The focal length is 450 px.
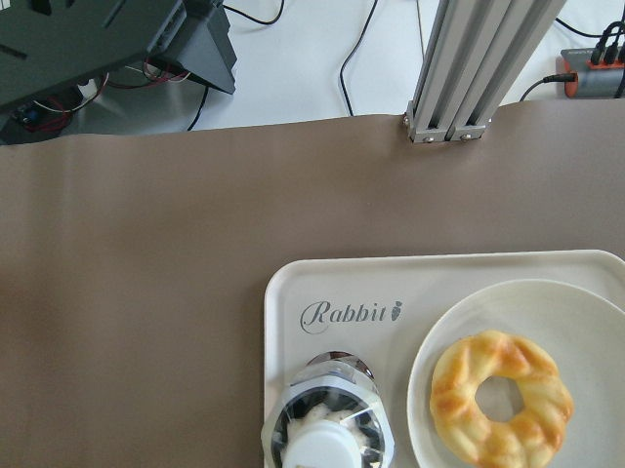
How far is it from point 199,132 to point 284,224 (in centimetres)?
12.7

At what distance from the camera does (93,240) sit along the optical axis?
0.424m

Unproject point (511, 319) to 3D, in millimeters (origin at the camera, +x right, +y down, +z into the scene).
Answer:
(161, 71, 367)

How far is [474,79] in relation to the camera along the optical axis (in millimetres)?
329

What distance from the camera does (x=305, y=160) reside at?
42.2cm

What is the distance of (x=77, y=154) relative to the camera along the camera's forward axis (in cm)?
44.2

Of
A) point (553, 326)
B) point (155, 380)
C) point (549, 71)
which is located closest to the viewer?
point (553, 326)

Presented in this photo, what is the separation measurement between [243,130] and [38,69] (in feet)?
0.688

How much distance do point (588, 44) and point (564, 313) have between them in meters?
0.359

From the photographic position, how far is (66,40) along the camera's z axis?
44.6 cm

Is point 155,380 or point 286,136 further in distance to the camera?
point 286,136

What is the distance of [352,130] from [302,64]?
187 mm

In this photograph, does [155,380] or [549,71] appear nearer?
[155,380]

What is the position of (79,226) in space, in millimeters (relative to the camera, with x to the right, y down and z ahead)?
(-222, -6, 428)

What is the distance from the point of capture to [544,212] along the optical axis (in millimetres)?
392

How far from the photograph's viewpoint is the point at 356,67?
21.94 inches

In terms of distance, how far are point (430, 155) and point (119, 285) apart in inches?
12.10

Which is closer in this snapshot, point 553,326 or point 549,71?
point 553,326

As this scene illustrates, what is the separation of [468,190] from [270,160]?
0.183 meters

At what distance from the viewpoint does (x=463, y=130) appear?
0.393 meters

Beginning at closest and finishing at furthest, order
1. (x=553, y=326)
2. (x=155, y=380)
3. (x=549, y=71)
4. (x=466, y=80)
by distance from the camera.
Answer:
(x=466, y=80)
(x=553, y=326)
(x=155, y=380)
(x=549, y=71)

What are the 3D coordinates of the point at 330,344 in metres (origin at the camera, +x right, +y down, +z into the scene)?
(0.014, 0.095, 0.384)

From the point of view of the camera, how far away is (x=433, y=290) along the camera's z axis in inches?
15.16
